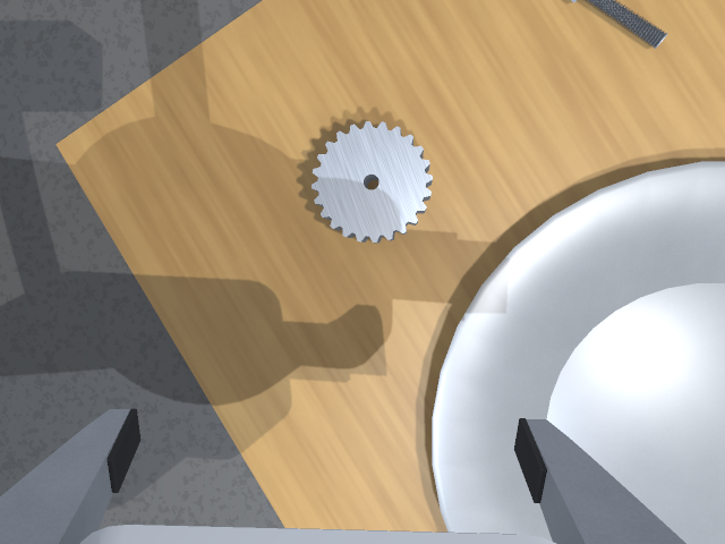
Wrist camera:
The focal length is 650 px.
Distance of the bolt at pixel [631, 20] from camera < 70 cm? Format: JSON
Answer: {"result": true}
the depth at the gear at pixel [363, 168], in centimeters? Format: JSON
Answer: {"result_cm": 29.0}
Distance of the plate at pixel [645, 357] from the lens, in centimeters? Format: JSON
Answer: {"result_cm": 30.2}
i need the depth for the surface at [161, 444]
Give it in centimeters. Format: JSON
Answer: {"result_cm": 32.8}
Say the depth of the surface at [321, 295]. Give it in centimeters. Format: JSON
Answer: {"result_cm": 31.7}
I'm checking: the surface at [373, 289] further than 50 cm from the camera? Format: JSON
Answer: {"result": false}
